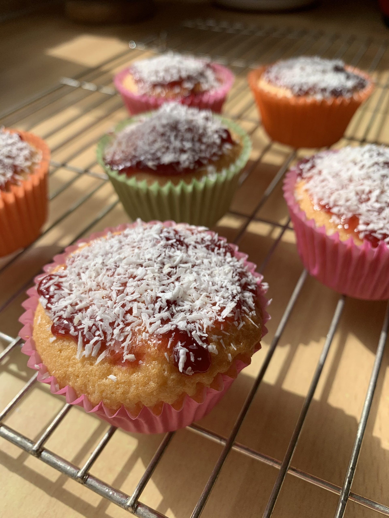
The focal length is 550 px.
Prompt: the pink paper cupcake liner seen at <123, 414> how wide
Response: 2.5 in

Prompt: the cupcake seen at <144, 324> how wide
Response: 2.9 in

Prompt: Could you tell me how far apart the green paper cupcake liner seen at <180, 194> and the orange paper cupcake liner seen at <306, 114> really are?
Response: 3.7 in

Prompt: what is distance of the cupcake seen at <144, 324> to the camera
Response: 6.3 in

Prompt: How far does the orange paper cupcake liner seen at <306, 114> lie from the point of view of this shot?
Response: 11.0 in

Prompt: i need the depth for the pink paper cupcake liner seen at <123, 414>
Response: 6.2 in

